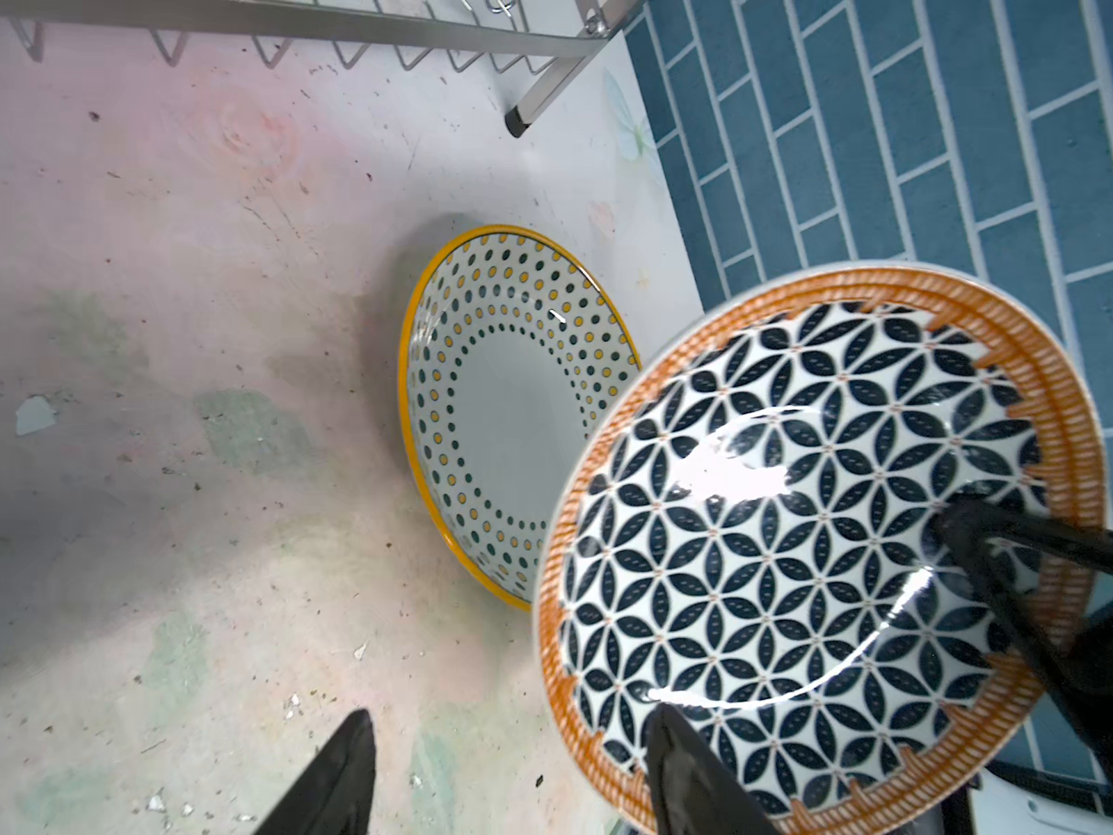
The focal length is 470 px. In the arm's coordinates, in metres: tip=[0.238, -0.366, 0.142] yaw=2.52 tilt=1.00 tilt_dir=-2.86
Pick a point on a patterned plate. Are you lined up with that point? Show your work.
Patterned plate: pixel (757, 593)
Spot straight below the gripper: (287, 648)
Gap right in the picture ~ 0.149 m
Gap up in the picture ~ 0.017 m
Picture right, in the arm's axes = (cos(yaw), sin(yaw)) = (cos(2.52), sin(2.52)) = (-0.813, 0.582)
Picture up, in the arm's axes = (-sin(yaw), cos(yaw)) = (-0.582, -0.813)
Move = gap right * picture right + gap up * picture up = 0.149 * (-0.813, 0.582) + 0.017 * (-0.582, -0.813) = (-0.131, 0.073) m
Goal = tip + move = (0.238, -0.366) + (-0.131, 0.073) = (0.107, -0.293) m
Distance to move = sqrt((-0.131)**2 + 0.073**2) = 0.150 m
Lined up (within 0.02 m)? 0.150 >= 0.02, so no
